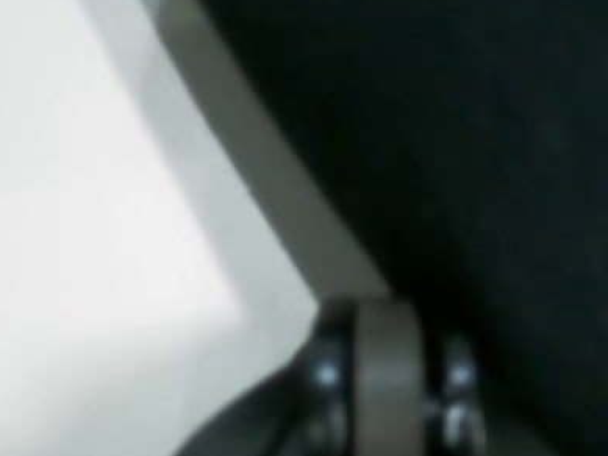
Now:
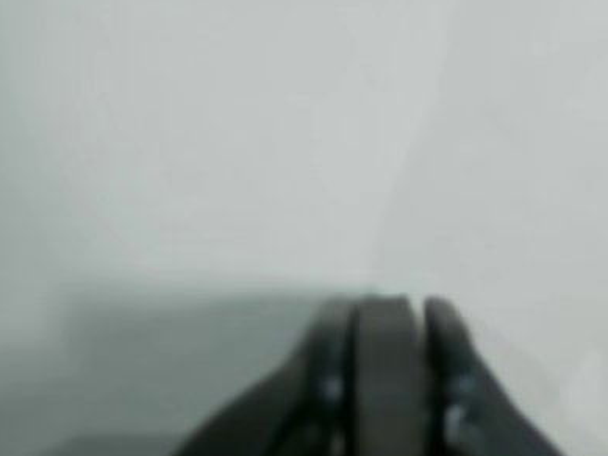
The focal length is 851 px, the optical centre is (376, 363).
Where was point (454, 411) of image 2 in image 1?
on the gripper
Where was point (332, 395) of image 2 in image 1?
on the gripper
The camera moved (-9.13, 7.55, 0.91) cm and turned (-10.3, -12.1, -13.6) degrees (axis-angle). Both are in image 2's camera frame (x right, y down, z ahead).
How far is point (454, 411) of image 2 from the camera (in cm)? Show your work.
Match in image 1: it moves with the camera, so can't triangulate
Estimated depth ≈ 9.6 cm
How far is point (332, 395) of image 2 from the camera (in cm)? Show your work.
Match in image 1: it moves with the camera, so can't triangulate
Estimated depth ≈ 10.0 cm
